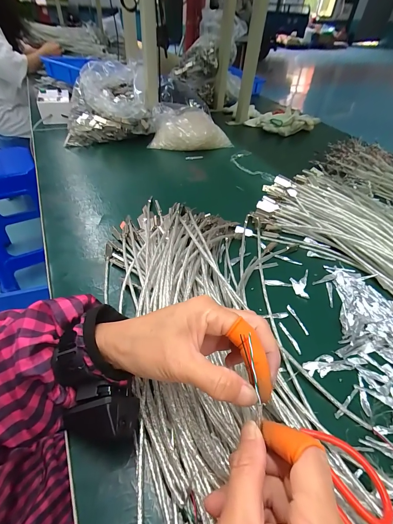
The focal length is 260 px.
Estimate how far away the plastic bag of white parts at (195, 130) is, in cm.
73.8
